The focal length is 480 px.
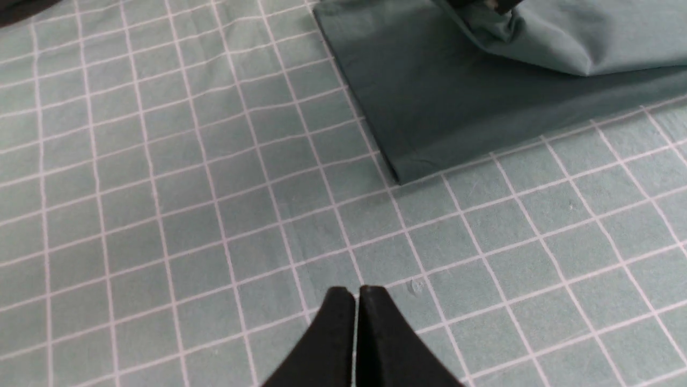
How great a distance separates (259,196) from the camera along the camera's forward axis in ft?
1.352

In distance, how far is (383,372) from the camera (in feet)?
0.255

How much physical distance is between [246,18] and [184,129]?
145mm

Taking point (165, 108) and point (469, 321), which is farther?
point (165, 108)

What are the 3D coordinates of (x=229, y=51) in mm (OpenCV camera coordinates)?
(-118, -149, 489)

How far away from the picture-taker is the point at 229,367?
0.352 m

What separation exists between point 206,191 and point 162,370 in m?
0.147

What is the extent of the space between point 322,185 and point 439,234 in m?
0.106

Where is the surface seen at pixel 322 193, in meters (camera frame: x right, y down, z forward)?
(-0.020, -0.005, 0.409)

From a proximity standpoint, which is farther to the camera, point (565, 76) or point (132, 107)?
point (132, 107)

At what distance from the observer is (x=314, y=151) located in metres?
0.429

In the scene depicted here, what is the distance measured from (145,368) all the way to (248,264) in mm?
103

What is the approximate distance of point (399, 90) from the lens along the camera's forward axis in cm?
45.0

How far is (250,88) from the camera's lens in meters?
0.465

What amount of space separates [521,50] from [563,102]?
0.185 ft

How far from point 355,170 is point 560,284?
184mm

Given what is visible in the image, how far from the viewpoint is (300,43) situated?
487 millimetres

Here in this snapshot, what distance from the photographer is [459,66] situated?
1.495 feet

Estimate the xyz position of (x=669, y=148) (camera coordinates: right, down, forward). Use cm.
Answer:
(27.4, -4.4, 41.2)

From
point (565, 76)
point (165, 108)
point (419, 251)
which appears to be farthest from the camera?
point (165, 108)

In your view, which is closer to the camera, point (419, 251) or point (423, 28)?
point (419, 251)

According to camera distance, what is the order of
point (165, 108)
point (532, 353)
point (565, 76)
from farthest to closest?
point (165, 108) → point (565, 76) → point (532, 353)

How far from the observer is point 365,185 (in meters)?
0.410
